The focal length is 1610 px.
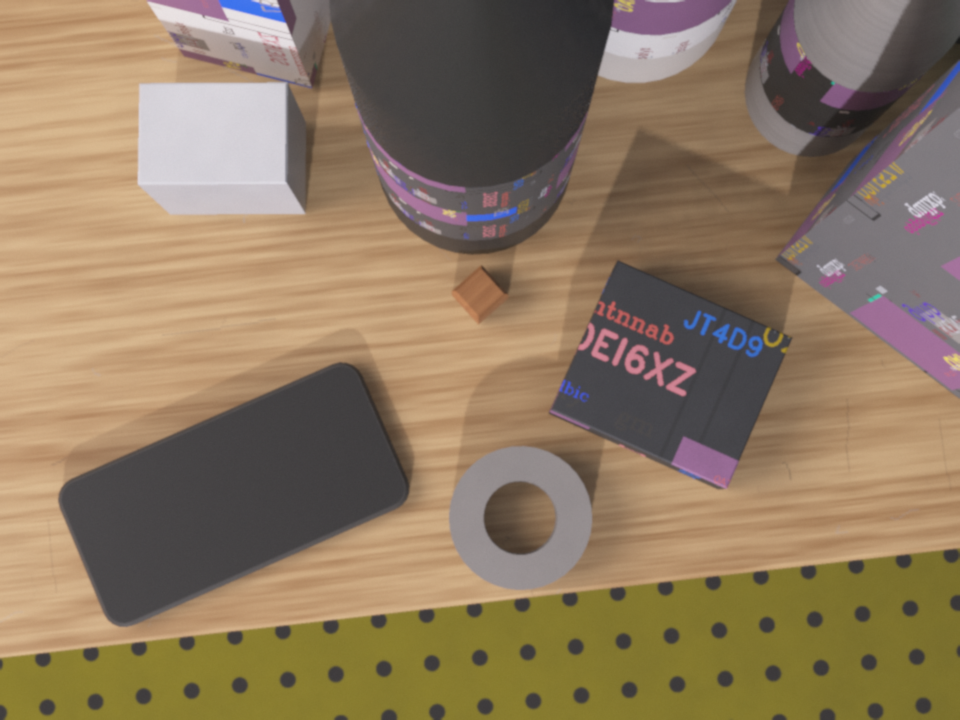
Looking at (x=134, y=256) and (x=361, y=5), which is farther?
(x=134, y=256)

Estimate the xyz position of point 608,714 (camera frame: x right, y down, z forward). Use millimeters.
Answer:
(123, 339, 1537)

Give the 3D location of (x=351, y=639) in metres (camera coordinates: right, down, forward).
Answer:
(-0.123, 0.268, 1.543)

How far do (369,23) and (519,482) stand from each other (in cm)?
28.9

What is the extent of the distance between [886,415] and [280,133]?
0.294 metres

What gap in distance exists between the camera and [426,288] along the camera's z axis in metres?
0.722

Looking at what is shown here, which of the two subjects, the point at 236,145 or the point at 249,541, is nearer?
the point at 236,145

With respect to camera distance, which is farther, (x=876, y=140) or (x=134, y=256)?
(x=134, y=256)

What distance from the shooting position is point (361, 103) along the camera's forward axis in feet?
1.730

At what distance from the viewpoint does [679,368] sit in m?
0.690

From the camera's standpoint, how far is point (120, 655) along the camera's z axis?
154.2 cm

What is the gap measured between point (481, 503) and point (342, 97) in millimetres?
195

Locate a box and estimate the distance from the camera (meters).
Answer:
[222, 148], 0.656 meters

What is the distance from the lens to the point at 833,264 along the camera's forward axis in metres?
0.665

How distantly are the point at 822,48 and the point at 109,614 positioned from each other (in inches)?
15.03

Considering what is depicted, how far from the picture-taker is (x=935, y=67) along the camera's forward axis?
731mm

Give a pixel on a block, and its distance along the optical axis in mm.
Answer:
(479, 294), 704 mm

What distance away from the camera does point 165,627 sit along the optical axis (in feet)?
2.325

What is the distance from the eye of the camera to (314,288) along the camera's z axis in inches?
28.42
